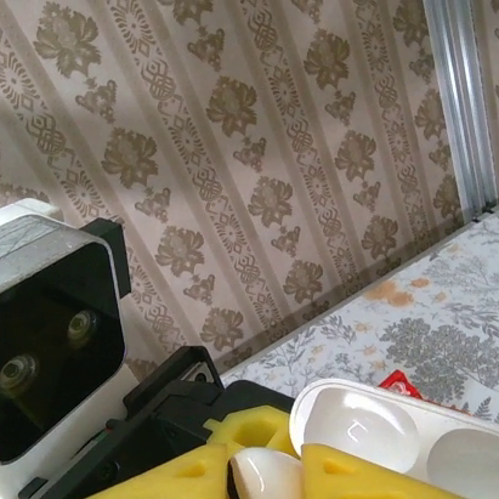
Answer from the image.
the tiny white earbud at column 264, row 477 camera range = 8.4 cm
